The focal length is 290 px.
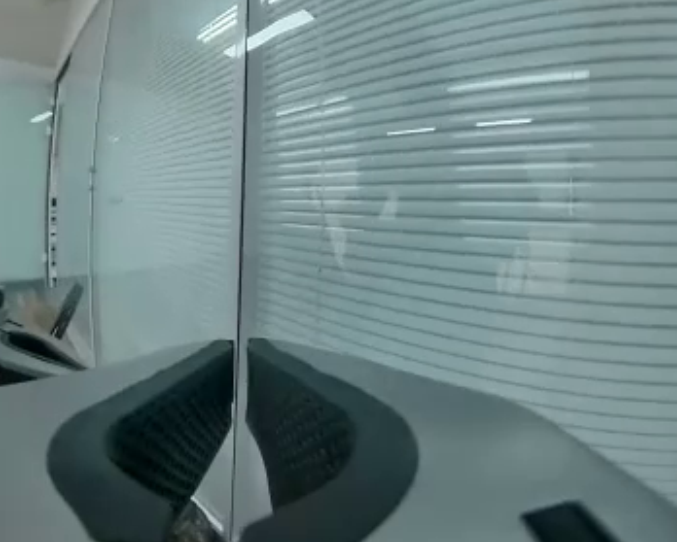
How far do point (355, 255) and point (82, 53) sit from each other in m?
2.413

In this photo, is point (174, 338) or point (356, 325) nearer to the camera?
point (356, 325)

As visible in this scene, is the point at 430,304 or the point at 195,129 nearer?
the point at 430,304

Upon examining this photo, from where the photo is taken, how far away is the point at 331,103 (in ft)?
1.498

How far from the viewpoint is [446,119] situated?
38.5cm

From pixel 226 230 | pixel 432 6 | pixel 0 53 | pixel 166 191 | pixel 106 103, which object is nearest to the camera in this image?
pixel 432 6

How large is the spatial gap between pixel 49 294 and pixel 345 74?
349.6cm

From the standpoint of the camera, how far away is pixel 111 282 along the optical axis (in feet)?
3.428

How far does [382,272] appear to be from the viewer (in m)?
0.480

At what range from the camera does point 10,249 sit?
6.200 feet

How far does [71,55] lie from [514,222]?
10.577 ft

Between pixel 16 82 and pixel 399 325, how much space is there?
3985 millimetres

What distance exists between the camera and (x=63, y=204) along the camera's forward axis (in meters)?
1.523

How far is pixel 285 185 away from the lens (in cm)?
53.6

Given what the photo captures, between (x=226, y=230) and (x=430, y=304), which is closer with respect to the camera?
(x=430, y=304)

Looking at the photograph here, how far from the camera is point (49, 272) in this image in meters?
2.250

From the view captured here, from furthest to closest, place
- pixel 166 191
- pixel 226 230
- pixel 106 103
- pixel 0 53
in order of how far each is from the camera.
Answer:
pixel 0 53 > pixel 106 103 > pixel 166 191 > pixel 226 230

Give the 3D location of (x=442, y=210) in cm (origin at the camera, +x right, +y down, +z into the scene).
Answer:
(14.8, -7.9, 41.8)

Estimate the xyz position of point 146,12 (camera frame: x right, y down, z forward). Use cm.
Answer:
(-69.0, -99.2, 67.9)

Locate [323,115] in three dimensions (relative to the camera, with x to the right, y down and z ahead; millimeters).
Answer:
(-14, -267, 468)

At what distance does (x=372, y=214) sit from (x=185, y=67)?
676mm

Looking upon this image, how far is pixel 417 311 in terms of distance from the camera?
465mm

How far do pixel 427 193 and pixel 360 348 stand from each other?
0.274 meters
